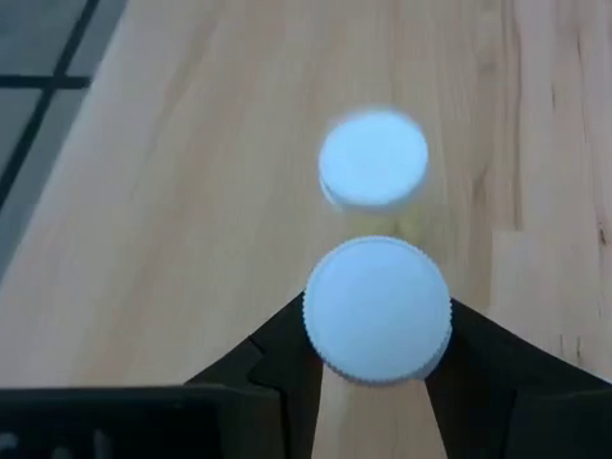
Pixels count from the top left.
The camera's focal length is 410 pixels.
i need the depth for the white cap at (375, 293)
(Unit: millimetres) Answer: 74 mm
Planning a pinch grasp on the white cap at (375, 293): how wide is it, in millimetres? Answer: 26 mm
